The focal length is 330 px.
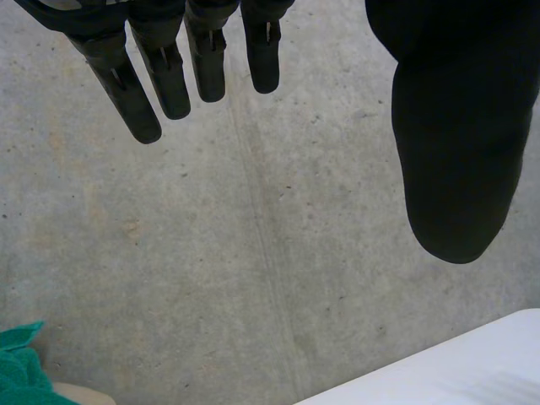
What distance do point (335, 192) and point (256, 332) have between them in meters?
0.344

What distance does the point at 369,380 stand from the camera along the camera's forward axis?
2.184 ft

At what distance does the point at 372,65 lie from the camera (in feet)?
2.736

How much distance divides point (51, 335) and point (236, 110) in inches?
21.33

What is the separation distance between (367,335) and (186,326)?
0.386 meters

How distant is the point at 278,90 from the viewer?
2.454 feet

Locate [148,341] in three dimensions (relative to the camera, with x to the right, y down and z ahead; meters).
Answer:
(-0.221, 0.246, 0.596)

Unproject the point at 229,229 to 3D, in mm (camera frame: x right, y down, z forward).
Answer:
(-84, 50, 669)

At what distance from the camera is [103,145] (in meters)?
0.626

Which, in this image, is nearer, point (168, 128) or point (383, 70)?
point (168, 128)

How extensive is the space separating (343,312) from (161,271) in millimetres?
388

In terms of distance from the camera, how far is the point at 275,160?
2.362 feet

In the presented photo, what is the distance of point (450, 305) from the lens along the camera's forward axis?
2.590 ft

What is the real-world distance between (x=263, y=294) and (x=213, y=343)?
13.3cm

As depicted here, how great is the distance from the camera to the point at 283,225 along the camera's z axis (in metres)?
0.703

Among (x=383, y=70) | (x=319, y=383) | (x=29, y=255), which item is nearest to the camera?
(x=29, y=255)

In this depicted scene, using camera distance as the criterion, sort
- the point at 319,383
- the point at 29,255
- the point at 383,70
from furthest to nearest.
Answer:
the point at 383,70 → the point at 319,383 → the point at 29,255

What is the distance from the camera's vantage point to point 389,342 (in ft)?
2.392

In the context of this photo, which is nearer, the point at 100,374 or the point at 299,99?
the point at 100,374

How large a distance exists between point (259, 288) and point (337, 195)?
0.887 ft

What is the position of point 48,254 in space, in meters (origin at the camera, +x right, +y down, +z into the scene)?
(-0.388, 0.086, 0.574)

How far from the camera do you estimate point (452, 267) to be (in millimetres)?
808
